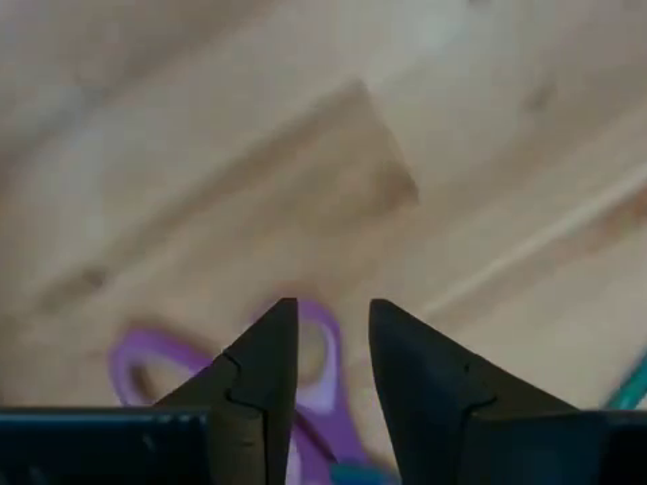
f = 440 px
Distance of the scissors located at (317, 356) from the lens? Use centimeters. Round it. 16 centimeters.
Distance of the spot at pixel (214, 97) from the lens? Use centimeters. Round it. 13 centimeters.
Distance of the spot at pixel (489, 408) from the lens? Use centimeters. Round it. 6 centimeters.
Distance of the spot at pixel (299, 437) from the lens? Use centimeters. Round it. 17 centimeters.
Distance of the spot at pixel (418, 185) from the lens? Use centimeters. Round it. 15 centimeters.
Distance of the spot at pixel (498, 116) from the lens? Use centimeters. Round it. 15 centimeters.
